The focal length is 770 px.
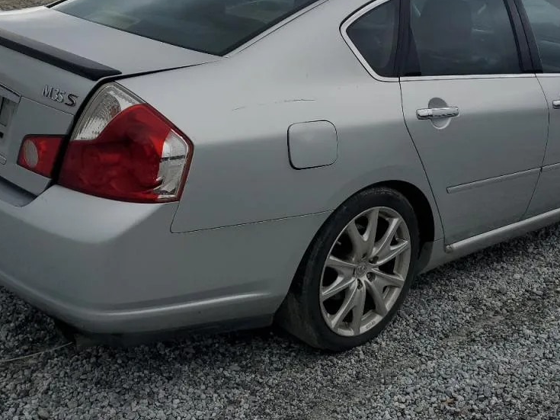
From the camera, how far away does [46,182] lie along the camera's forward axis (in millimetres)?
2482

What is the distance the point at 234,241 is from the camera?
8.37 feet

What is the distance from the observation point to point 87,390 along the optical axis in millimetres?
2782

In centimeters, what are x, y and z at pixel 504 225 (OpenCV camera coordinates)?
(109, 7, 371)

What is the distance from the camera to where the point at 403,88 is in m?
3.01

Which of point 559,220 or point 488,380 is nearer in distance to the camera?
point 488,380

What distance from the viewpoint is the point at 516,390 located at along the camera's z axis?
9.72 feet

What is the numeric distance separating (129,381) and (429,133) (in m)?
1.48

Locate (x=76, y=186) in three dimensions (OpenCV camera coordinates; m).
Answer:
(-0.63, -0.08, 2.41)

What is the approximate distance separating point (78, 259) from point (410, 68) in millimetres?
1532

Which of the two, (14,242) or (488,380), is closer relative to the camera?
(14,242)

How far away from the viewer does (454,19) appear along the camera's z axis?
3.37 metres

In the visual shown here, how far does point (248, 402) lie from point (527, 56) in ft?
7.00

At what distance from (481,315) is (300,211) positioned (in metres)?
1.32

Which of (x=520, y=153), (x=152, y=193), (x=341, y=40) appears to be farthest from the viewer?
(x=520, y=153)

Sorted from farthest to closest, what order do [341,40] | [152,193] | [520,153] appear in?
[520,153] > [341,40] > [152,193]

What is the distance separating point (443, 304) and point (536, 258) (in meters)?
0.91

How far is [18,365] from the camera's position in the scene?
2.88m

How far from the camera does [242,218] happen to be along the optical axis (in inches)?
99.7

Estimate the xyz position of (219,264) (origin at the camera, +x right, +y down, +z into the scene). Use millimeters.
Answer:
(-199, 178, 2555)

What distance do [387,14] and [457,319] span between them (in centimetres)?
140

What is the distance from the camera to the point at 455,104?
3178mm
